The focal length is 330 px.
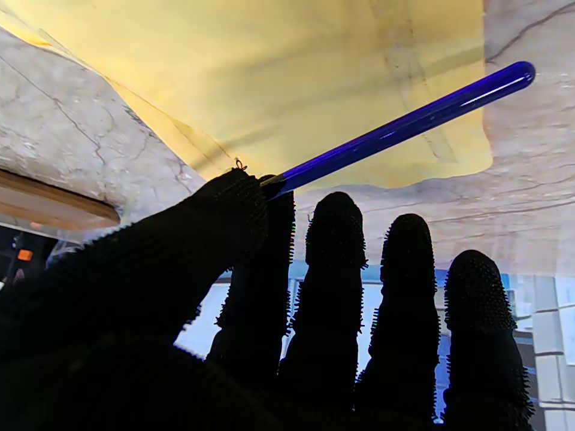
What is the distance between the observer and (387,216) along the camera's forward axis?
24.1 cm

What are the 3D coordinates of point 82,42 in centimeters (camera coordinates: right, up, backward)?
(-7.1, 6.0, -12.2)

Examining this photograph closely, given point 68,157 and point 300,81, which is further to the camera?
point 68,157

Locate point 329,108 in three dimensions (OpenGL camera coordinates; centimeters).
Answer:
(1.7, 4.2, -13.0)

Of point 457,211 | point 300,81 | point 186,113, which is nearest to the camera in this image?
point 300,81

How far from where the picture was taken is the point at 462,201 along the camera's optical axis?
18.9 centimetres

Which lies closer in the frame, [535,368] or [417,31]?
[417,31]

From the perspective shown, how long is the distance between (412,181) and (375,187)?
0.024m

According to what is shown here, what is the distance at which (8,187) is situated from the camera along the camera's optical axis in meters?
0.302

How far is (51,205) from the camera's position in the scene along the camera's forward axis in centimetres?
35.8

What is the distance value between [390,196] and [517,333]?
262 mm

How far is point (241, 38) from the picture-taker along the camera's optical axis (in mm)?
105

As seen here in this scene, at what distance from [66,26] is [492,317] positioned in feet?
0.559

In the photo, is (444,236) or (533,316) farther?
(533,316)

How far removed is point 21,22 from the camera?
0.119 metres

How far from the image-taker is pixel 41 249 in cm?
91.9

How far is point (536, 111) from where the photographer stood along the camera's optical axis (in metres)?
0.107

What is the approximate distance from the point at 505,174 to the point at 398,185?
0.053 metres

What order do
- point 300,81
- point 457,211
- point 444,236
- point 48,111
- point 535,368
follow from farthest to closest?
1. point 535,368
2. point 444,236
3. point 457,211
4. point 48,111
5. point 300,81

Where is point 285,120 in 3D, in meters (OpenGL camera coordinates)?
(0.000, 0.041, -0.144)

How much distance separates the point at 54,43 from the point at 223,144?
0.075 metres

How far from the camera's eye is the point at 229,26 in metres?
0.102

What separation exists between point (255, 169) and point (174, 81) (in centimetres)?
7.2
